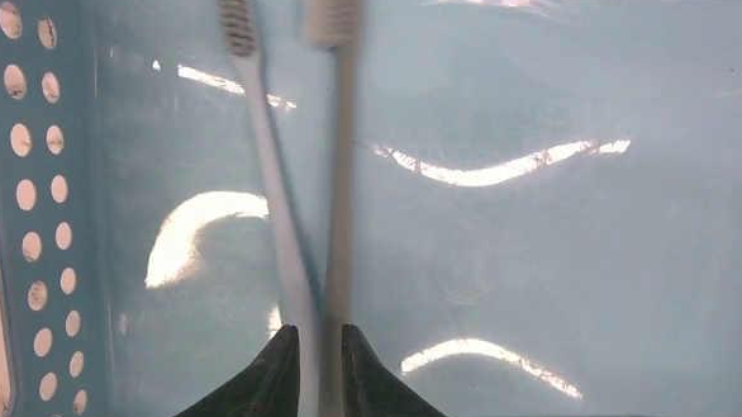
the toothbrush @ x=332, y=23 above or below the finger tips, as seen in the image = above
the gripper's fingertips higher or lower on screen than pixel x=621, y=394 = higher
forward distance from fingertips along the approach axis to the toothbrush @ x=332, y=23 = 8cm
